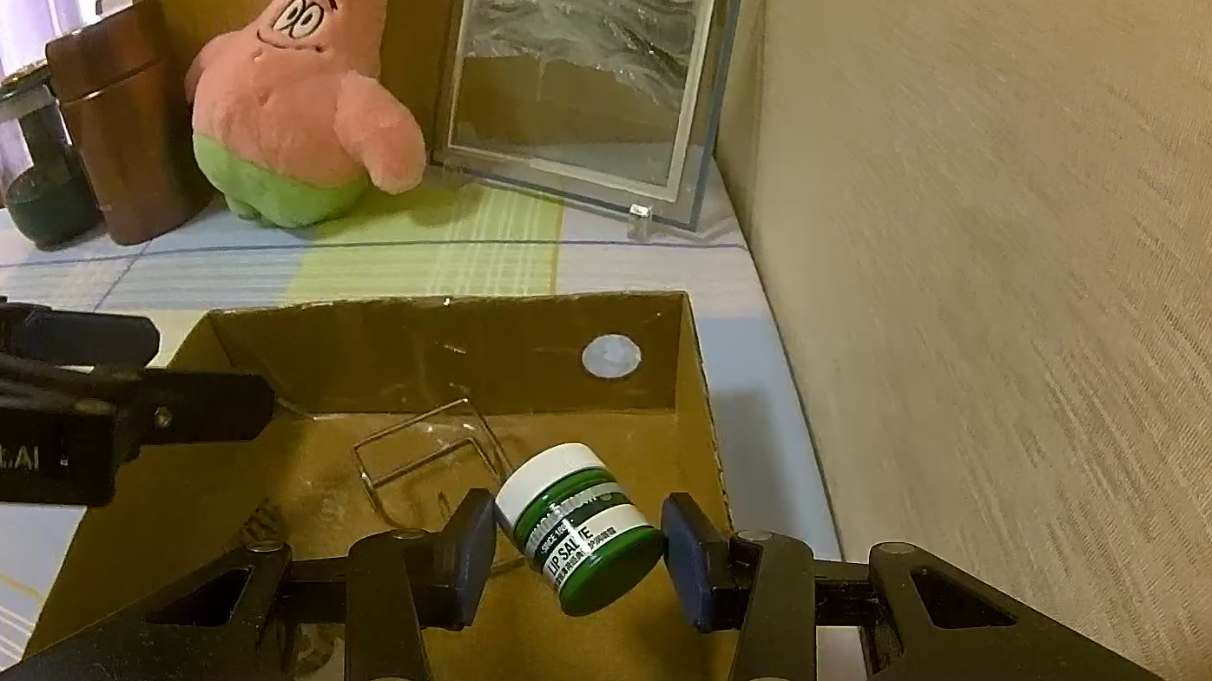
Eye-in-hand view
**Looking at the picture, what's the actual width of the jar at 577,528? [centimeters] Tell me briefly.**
The jar at 577,528 is approximately 2.5cm in width.

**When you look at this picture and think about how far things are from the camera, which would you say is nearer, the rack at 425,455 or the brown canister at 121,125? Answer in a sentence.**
Between the rack at 425,455 and the brown canister at 121,125, the one closer to the camera is the rack.

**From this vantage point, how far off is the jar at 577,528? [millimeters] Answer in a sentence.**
In camera coordinates, the jar at 577,528 has a depth of 126mm.

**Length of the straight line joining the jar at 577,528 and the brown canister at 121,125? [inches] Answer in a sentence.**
The estimated distance from the brown canister at 121,125 to the jar at 577,528 is 19.5in.

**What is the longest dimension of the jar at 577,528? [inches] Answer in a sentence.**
Measured along its longest side, the jar at 577,528 is about 1.4in.

